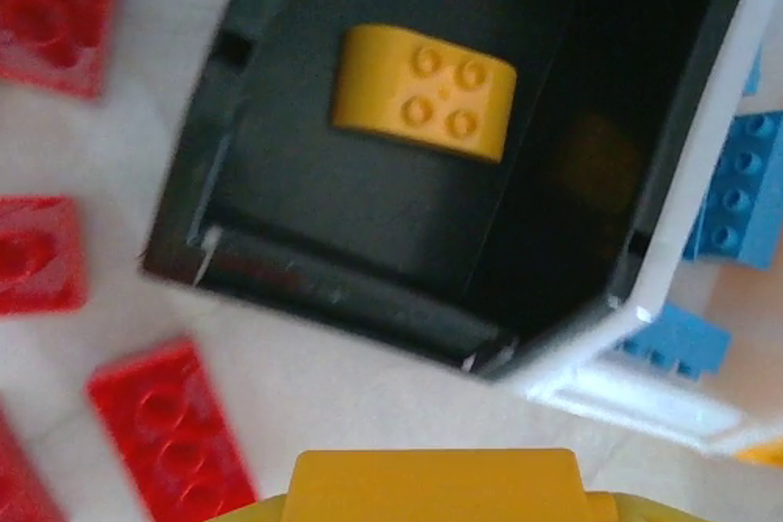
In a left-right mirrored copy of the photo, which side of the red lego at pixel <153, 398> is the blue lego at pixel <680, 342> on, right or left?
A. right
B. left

B

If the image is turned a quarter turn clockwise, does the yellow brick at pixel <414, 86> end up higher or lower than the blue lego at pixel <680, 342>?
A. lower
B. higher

B

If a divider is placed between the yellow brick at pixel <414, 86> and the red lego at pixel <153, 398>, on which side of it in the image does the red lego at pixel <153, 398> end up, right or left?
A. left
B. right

A

